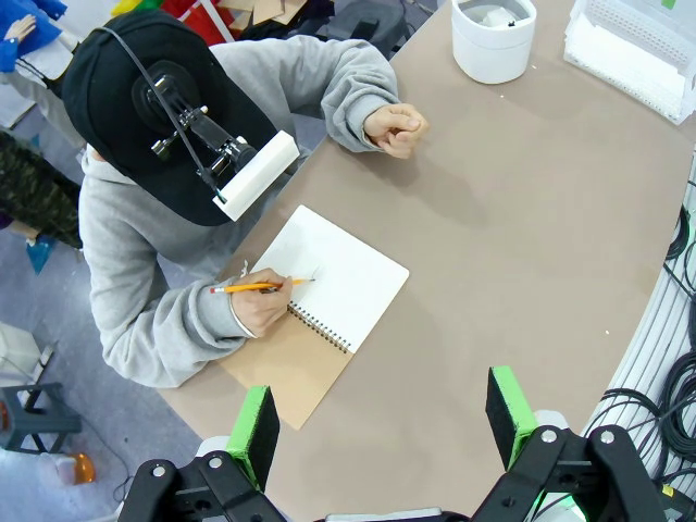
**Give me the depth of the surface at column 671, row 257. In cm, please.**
58.1 centimeters

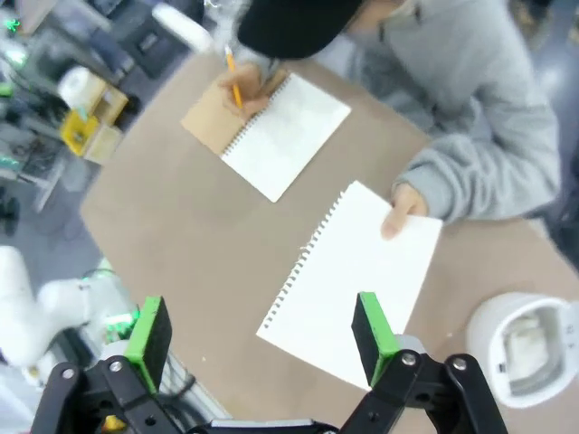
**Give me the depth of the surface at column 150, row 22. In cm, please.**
149.7 centimeters

